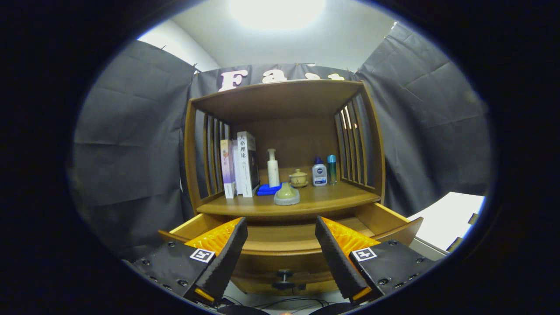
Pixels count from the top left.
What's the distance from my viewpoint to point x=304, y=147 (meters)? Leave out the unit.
0.679
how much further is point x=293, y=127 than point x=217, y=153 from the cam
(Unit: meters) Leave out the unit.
0.164
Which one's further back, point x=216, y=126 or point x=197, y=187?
point x=216, y=126
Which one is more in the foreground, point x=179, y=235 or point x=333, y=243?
point x=333, y=243
